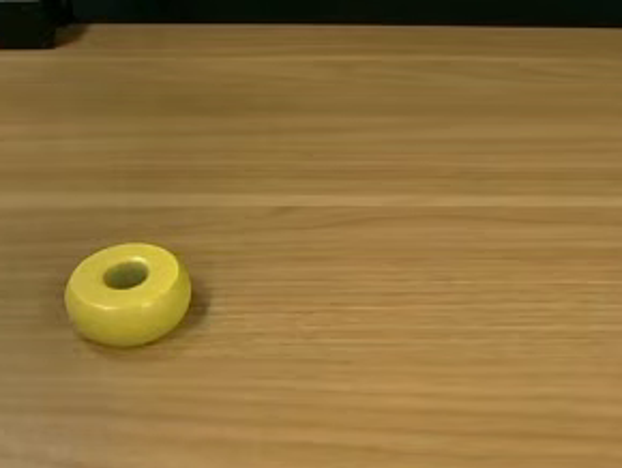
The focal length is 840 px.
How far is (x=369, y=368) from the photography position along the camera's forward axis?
0.32 meters

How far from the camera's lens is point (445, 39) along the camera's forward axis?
580mm

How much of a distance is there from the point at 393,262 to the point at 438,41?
0.26m

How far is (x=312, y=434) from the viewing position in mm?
293

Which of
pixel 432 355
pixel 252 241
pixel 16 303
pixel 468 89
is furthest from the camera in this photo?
pixel 468 89

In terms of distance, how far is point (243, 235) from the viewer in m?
0.40

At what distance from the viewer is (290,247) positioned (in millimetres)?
386

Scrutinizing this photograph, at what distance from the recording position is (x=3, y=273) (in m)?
0.38

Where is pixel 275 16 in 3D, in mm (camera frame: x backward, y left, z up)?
(-719, 29, 185)

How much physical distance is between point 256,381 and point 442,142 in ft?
0.67

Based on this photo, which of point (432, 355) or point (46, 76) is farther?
point (46, 76)

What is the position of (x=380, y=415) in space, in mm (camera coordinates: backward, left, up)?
(-300, -26, -66)

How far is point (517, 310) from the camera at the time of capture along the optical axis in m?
0.34

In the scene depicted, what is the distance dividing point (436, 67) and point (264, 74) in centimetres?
11.1

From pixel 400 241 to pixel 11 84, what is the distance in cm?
29.0

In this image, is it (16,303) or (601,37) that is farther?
(601,37)

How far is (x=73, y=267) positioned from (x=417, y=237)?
15.6cm

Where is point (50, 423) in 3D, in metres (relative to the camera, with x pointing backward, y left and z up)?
(-0.303, 0.093, -0.068)

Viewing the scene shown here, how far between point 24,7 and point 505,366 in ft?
1.36

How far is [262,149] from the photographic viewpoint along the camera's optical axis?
46.2cm

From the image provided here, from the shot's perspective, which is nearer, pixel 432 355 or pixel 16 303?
pixel 432 355

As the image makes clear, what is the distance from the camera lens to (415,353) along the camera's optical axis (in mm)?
325

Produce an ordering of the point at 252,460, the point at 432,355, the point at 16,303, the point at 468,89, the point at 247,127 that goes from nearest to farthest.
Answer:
the point at 252,460 < the point at 432,355 < the point at 16,303 < the point at 247,127 < the point at 468,89
